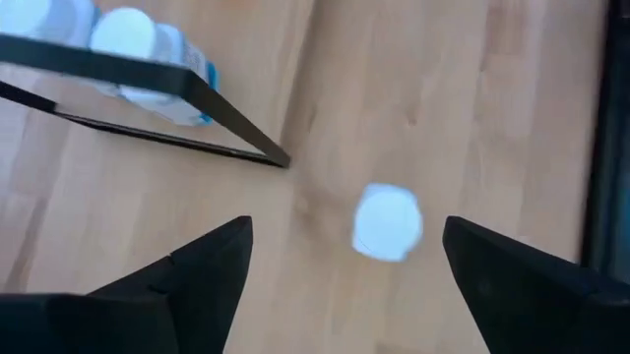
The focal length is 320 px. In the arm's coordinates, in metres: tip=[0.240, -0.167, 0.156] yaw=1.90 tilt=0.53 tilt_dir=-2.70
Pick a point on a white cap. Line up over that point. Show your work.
White cap: pixel (388, 216)
Where the gripper would land: (343, 236)
Gap right in the picture ≈ 0.026 m
Gap up in the picture ≈ 0.011 m
Picture right, in the arm's axes = (cos(yaw), sin(yaw)) = (cos(1.90), sin(1.90)) = (-0.323, 0.946)
Picture up, in the arm's axes = (-sin(yaw), cos(yaw)) = (-0.946, -0.323)
Move = gap right × picture right + gap up × picture up = 0.026 × (-0.323, 0.946) + 0.011 × (-0.946, -0.323) = (-0.019, 0.021) m
Target = tip + move = (0.240, -0.167) + (-0.019, 0.021) = (0.221, -0.146) m
Length of the move = √((-0.019)² + 0.021²) = 0.028 m
Already lined up (within 0.02 m)? 0.028 ≥ 0.02, so no
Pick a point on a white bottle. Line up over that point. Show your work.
White bottle: pixel (128, 35)
Where the gripper would land: (343, 236)
Gap right in the picture ≈ -0.115 m
Gap up in the picture ≈ 0.108 m
Picture right, in the arm's axes = (cos(yaw), sin(yaw)) = (cos(1.90), sin(1.90)) = (-0.323, 0.946)
Picture up, in the arm's axes = (-sin(yaw), cos(yaw)) = (-0.946, -0.323)
Move = gap right × picture right + gap up × picture up = -0.115 × (-0.323, 0.946) + 0.108 × (-0.946, -0.323) = (-0.065, -0.144) m
Target = tip + move = (0.240, -0.167) + (-0.065, -0.144) = (0.175, -0.311) m
Length of the move = √((-0.065)² + (-0.144)²) = 0.158 m
Already lined up (within 0.02 m)? 0.158 ≥ 0.02, so no
